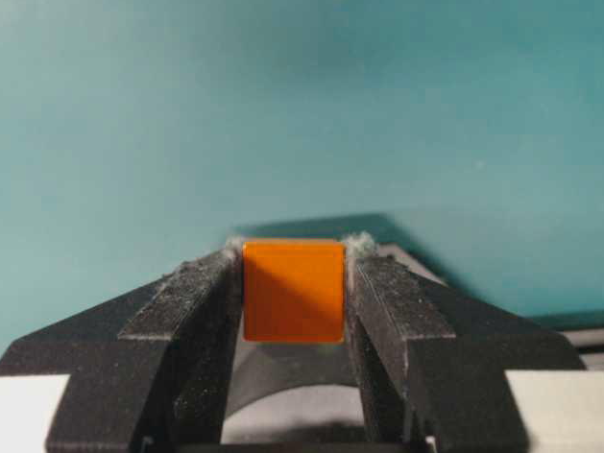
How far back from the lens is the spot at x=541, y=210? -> 292 millimeters
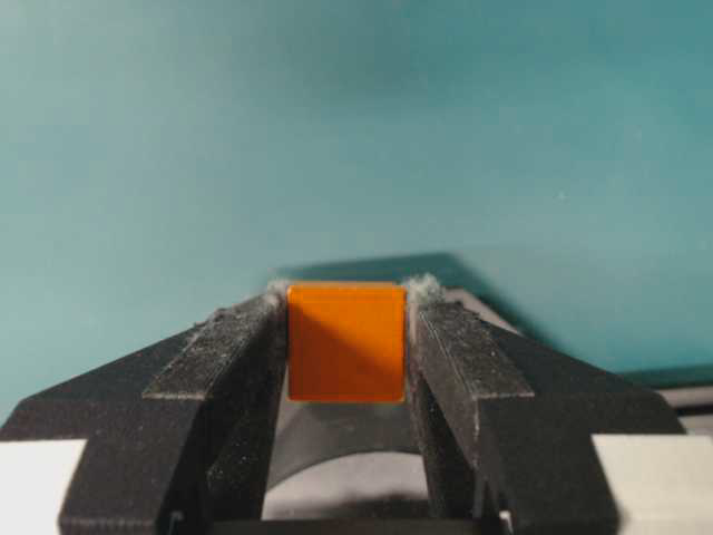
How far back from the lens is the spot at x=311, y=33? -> 279 millimeters
